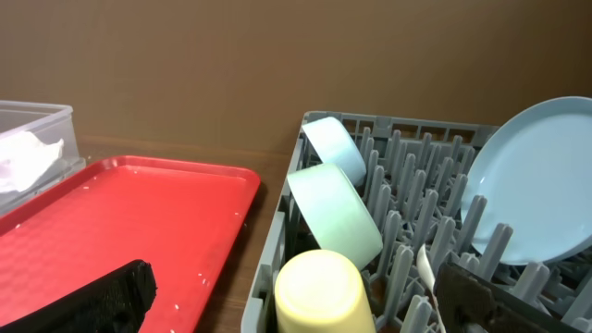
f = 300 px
Kindly provide the distance between the spot at (46, 18) and the spot at (339, 162). [mm] 639
Please compute the straight-line distance between the spot at (213, 153) and the spot at (380, 256). [mm] 411
Estimate the real-world distance between the spot at (537, 316) and the spot at (209, 266). [mm] 324
For this image, determine the depth of the spot at (537, 316). [mm] 61
Could you check which is nearer to the camera, the spot at (46, 18) or the spot at (339, 162)? spot at (339, 162)
Which is nearer to us in this shot, the spot at (92, 182) or the spot at (213, 153)? spot at (92, 182)
Depth of the spot at (380, 256) from the viewer in mm? 333
Give me the range from the camera to the spot at (209, 266). [mm] 339
